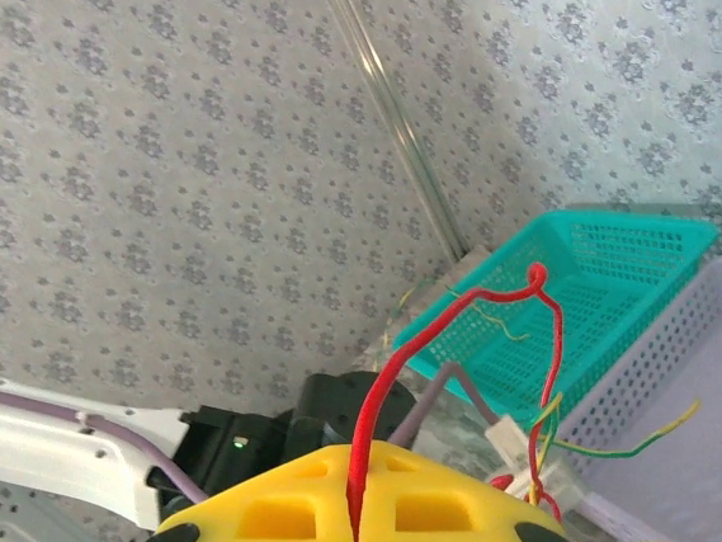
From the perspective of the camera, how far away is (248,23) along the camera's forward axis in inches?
30.87

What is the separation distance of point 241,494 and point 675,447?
1.804 ft

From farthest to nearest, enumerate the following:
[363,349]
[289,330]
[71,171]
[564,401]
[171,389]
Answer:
[363,349]
[289,330]
[171,389]
[71,171]
[564,401]

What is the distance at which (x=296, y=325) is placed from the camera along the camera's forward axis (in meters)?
0.89

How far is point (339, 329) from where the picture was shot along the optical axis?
0.94 metres

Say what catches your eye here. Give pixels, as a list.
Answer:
- red cable (364, 423)

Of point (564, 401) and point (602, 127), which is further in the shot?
point (602, 127)

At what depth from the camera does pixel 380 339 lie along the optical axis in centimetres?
91.1

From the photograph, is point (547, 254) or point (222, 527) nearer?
point (222, 527)

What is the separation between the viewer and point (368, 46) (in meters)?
0.89

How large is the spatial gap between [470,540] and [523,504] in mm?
12

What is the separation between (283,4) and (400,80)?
0.774ft

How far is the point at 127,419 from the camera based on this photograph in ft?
1.06

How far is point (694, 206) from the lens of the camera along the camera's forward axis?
64.7 cm

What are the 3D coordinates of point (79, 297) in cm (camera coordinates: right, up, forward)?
(-40.1, -3.8, 69.2)

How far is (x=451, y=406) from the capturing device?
0.68 meters

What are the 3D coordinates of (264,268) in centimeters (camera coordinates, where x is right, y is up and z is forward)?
(-16.5, 0.4, 84.3)

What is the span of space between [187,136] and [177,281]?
0.22m
